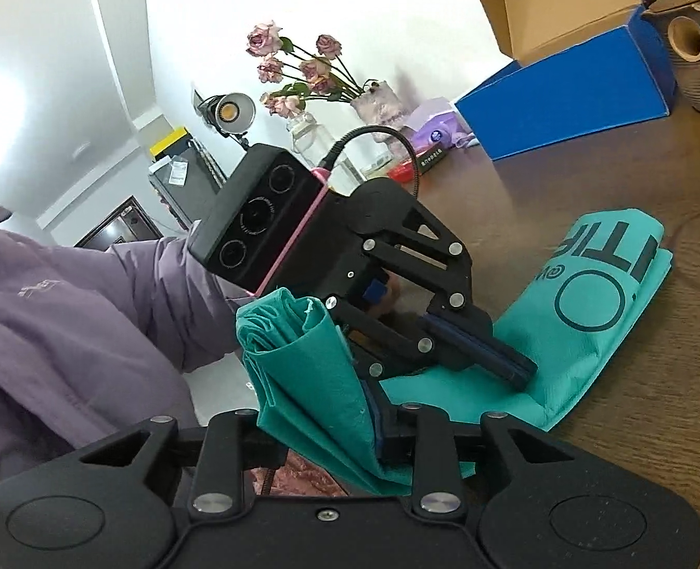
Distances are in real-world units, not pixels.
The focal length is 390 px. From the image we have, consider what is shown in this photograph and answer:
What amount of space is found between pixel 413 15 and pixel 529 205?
73.4 centimetres

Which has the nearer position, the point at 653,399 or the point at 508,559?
the point at 508,559

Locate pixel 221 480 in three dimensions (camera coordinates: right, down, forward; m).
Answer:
(-0.023, 0.035, 0.060)

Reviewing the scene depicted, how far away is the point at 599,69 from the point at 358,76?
95.1cm

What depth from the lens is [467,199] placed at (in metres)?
0.48

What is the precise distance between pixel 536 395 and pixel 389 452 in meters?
0.10

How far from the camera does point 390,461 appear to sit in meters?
0.10

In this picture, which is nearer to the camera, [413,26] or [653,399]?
[653,399]

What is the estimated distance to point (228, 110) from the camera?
4.779ft

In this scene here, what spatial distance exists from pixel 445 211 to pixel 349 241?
1.067 ft

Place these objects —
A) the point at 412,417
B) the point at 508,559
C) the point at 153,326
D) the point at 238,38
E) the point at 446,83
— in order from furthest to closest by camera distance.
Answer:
1. the point at 238,38
2. the point at 446,83
3. the point at 153,326
4. the point at 412,417
5. the point at 508,559

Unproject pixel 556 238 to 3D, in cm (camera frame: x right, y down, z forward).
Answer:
(16.7, -3.9, 27.8)

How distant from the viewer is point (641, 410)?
0.13 metres

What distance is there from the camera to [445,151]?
80.4cm

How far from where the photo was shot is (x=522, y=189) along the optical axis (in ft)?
1.31

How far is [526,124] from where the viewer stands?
1.401ft

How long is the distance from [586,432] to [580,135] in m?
0.39

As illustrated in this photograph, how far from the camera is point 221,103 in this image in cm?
144.9

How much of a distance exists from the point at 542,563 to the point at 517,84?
0.48 metres

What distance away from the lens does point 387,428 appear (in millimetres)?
93

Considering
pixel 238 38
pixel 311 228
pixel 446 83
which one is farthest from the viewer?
pixel 238 38

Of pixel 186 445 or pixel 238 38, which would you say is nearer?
pixel 186 445

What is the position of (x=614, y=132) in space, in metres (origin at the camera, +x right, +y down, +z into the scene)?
(0.309, -0.181, 0.345)
